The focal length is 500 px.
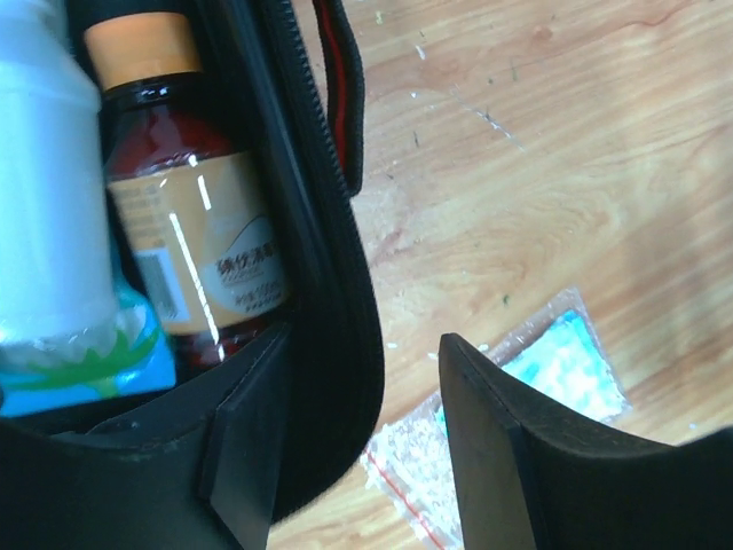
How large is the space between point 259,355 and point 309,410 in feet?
0.10

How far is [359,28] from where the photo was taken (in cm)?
18.7

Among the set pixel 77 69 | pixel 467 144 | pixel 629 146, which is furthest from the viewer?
pixel 629 146

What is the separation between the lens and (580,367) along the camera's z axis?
0.825 ft

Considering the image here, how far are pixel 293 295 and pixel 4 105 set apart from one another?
0.09 metres

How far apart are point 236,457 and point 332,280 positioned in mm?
46

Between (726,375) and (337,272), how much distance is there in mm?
292

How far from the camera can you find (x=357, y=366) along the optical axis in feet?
0.41

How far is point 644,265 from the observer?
255mm

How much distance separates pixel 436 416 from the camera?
0.775ft

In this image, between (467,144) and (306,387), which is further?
(467,144)

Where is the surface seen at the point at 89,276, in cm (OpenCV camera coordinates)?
(-7.1, 0.0, 12.5)

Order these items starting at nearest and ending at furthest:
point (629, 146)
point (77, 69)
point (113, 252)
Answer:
point (77, 69) → point (113, 252) → point (629, 146)

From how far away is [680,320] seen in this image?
27.2 cm

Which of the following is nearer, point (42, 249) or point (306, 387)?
point (42, 249)

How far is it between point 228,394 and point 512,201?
0.554ft

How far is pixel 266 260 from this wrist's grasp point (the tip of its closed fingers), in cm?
3.8

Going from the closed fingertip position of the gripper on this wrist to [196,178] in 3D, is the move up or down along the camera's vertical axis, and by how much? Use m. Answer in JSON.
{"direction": "up", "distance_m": 0.046}

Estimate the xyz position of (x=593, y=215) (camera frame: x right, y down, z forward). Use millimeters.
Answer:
(110, -28, 238)

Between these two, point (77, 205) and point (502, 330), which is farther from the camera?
point (502, 330)

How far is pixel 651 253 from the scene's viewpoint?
255 millimetres

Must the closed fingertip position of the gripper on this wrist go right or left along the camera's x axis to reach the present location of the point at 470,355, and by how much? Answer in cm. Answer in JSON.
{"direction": "right", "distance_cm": 2.6}

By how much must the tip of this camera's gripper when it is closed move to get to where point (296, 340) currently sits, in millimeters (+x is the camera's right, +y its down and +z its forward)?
(-21, 0, 4)

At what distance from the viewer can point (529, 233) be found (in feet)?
0.76

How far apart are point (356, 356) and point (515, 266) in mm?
134

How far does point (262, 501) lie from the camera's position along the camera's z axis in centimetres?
11.5

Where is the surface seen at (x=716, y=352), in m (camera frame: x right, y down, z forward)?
(0.205, 0.045, 0.287)
